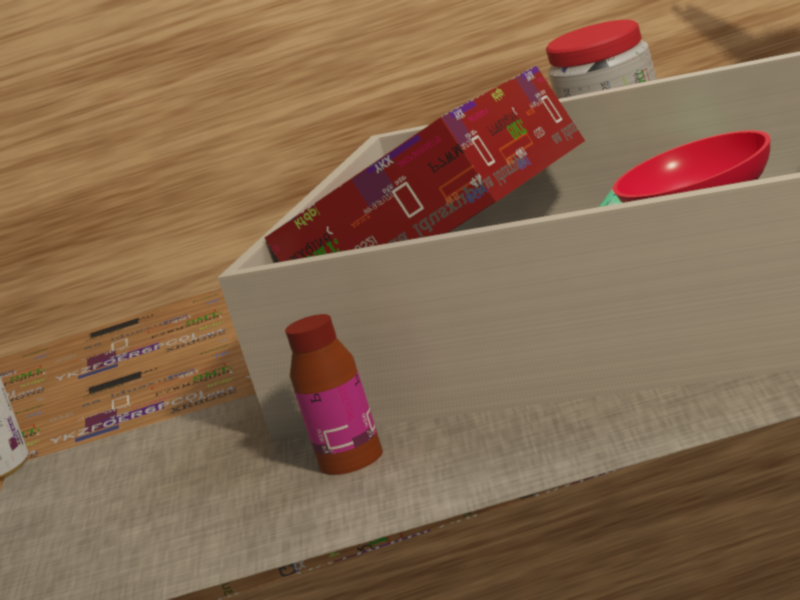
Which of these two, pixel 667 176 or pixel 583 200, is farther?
pixel 583 200

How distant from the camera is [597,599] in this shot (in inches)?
80.78

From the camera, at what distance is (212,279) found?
191.3 cm

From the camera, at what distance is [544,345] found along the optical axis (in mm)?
1313

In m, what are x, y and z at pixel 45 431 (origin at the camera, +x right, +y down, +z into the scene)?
(-0.267, 0.099, 1.569)

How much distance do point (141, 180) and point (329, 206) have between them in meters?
0.521

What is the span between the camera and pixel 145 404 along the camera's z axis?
61.46 inches

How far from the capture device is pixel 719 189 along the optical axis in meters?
1.239

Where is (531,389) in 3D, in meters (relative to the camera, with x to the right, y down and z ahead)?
(0.084, 0.057, 1.328)

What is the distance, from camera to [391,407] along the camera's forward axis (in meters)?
1.368

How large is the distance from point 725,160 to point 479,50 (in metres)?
0.546

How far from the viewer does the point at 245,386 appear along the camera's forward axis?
153.4cm

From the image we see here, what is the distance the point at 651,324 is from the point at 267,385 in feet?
0.889

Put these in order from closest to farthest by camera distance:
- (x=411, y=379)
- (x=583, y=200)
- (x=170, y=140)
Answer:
(x=411, y=379) → (x=583, y=200) → (x=170, y=140)

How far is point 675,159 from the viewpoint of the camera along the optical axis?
1.392 meters

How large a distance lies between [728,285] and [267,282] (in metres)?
0.304

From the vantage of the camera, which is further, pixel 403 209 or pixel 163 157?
pixel 163 157
